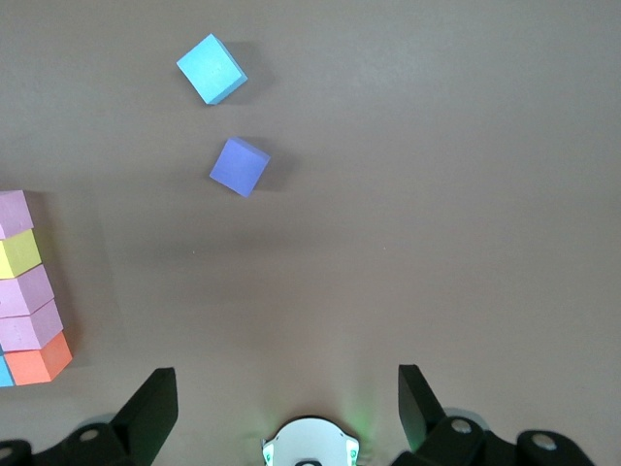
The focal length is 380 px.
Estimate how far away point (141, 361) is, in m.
0.681
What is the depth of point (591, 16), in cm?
50.8
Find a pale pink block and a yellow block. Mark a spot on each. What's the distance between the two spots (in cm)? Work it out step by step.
Pale pink block: pixel (16, 220), depth ≈ 56.1 cm
Yellow block: pixel (20, 256), depth ≈ 57.2 cm
Difference across the image ≈ 5.5 cm
Depth difference = 57.2 - 56.1 = 1.1 cm
Total distance = sqrt(difference across the image^2 + depth difference^2) = sqrt(5.5^2 + 1.1^2) = 5.6 cm
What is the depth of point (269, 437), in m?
0.738
